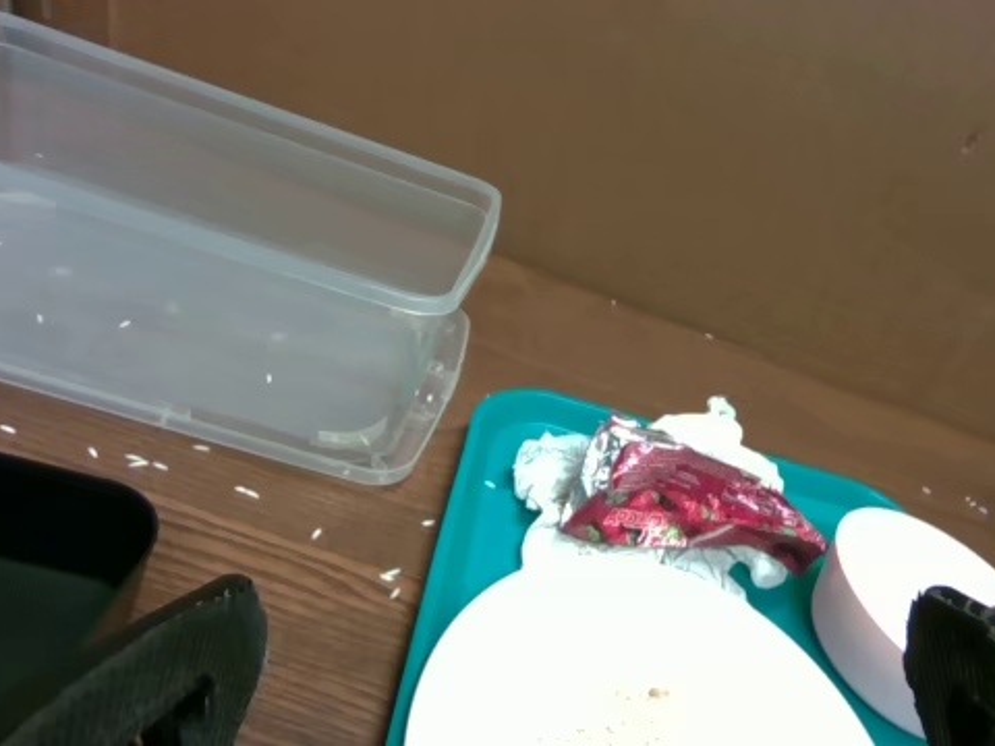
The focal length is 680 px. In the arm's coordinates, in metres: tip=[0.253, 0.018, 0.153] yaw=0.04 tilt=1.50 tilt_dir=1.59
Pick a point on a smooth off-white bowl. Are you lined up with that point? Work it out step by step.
Smooth off-white bowl: pixel (892, 558)
Spot straight below the gripper: below the image
Error right in the image: about 0.201 m
Error up in the image: about 0.178 m
Image right, in the arm's axes = (cos(yaw), sin(yaw)) = (cos(0.04), sin(0.04)) = (0.999, 0.040)
Image up, in the arm's axes = (-sin(yaw), cos(yaw)) = (-0.040, 0.999)
Move = error right * image right + error up * image up = 0.201 * (0.999, 0.040) + 0.178 * (-0.040, 0.999) = (0.194, 0.186) m
New position = tip + move = (0.253, 0.018) + (0.194, 0.186) = (0.447, 0.204) m
Length of the move = sqrt(0.194^2 + 0.186^2) = 0.269 m
Lined up (within 0.02 m)? 0.269 >= 0.02, so no
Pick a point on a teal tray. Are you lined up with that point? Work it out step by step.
Teal tray: pixel (488, 519)
Spot straight below the gripper: below the image
Error right in the image: about 0.006 m
Error up in the image: about 0.185 m
Image right, in the arm's axes = (cos(yaw), sin(yaw)) = (cos(0.04), sin(0.04)) = (0.999, 0.040)
Image up, in the arm's axes = (-sin(yaw), cos(yaw)) = (-0.040, 0.999)
Move = error right * image right + error up * image up = 0.006 * (0.999, 0.040) + 0.185 * (-0.040, 0.999) = (-0.001, 0.185) m
New position = tip + move = (0.253, 0.018) + (-0.001, 0.185) = (0.252, 0.203) m
Length of the move = sqrt((-0.001)^2 + 0.185^2) = 0.185 m
Lined up (within 0.02 m)? 0.185 >= 0.02, so no
